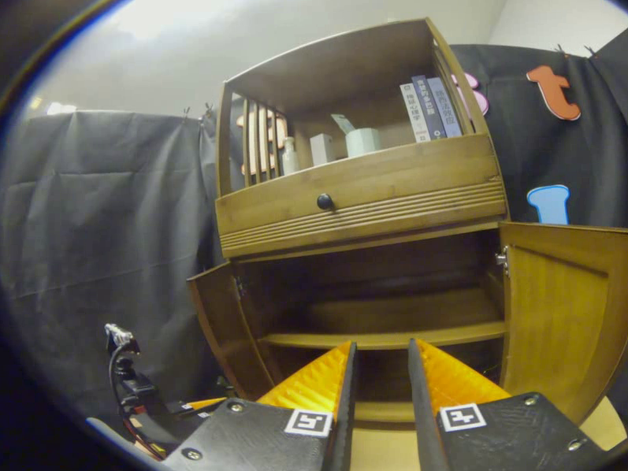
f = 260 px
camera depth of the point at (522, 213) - 12.8 cm
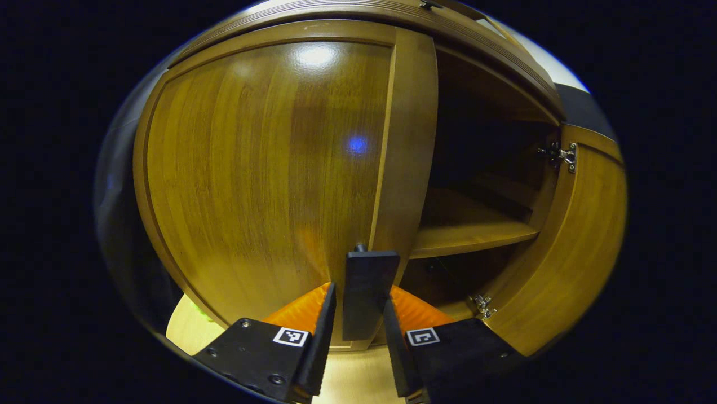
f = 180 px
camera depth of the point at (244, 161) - 9.0 cm
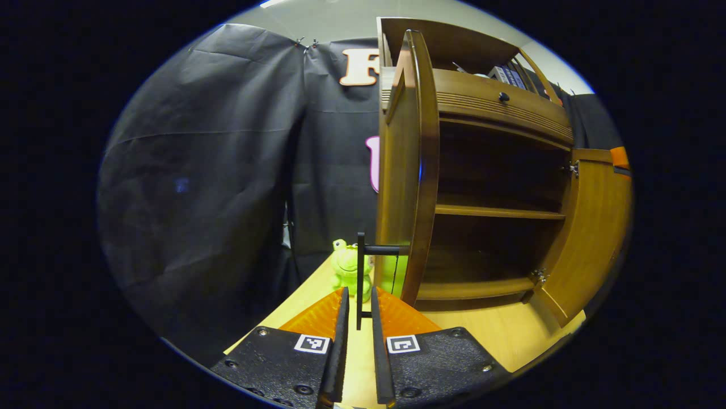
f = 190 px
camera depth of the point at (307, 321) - 7.7 cm
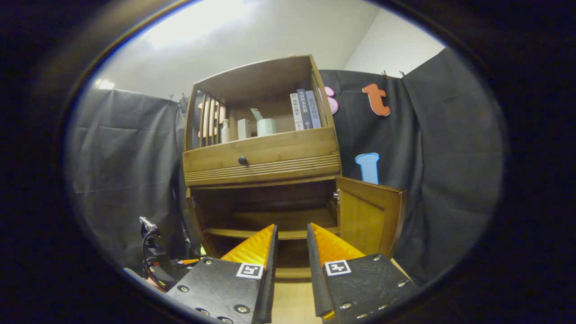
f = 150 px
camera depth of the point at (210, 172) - 10.8 cm
